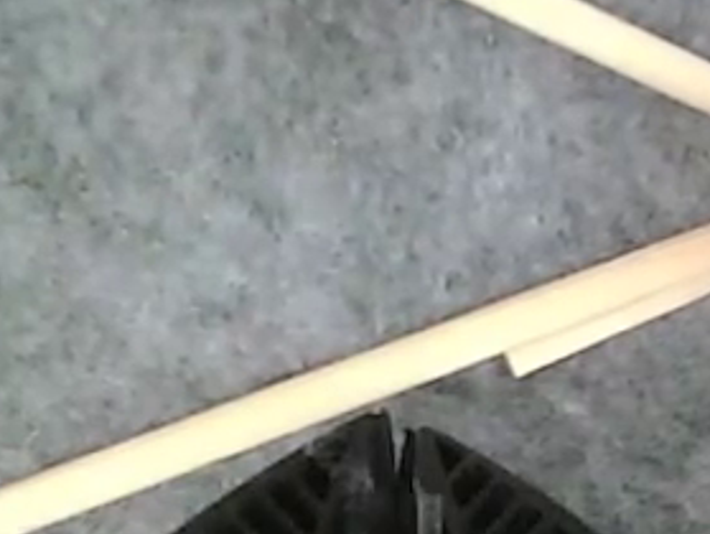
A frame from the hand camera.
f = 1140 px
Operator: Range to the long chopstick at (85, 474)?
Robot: Maybe 13.6cm.
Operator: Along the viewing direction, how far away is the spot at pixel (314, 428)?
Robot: Looks like 14.2cm.
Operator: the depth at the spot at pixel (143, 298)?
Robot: 13.7cm from the camera.
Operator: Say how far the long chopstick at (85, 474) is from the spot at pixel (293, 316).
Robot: Just about 2.9cm.
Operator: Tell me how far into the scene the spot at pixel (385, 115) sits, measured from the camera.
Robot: The depth is 14.0cm.
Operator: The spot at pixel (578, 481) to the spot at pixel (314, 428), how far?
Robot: Roughly 3.5cm in a straight line.
